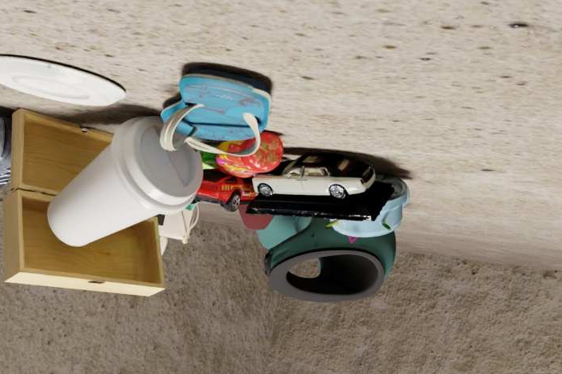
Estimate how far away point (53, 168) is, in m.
1.067
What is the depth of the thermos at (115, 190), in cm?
97.3
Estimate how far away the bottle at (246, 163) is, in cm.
95.7
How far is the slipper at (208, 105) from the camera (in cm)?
77.3
